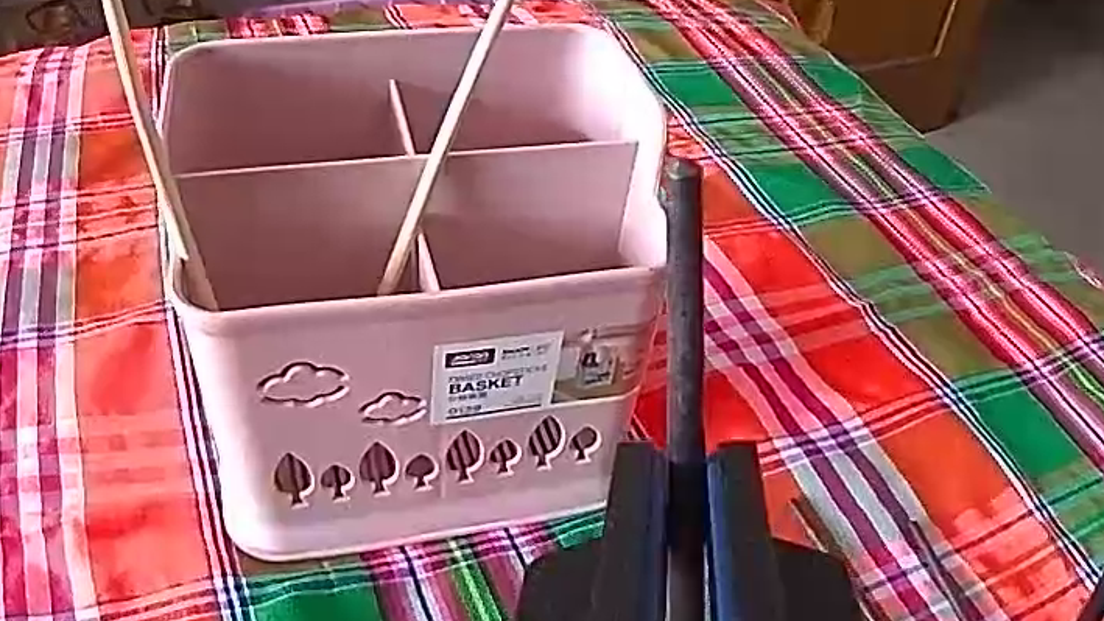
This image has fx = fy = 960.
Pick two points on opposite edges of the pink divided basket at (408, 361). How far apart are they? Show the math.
Real size ≈ 17.3 cm
Edges: (369, 31), (496, 524)
Apparent size = √((496 − 369)² + (524 − 31)²) = 509 px
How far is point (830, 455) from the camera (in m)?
0.37
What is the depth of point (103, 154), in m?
0.43
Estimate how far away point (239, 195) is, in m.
0.26
